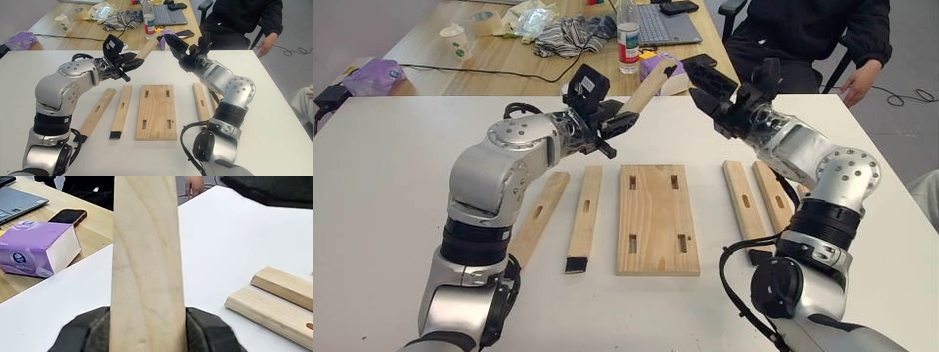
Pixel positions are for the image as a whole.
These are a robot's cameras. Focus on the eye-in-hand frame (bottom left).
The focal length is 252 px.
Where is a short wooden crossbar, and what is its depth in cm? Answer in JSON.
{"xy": [146, 262], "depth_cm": 9.7}
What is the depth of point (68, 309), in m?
0.386
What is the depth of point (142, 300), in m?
0.092
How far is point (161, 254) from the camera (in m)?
0.098
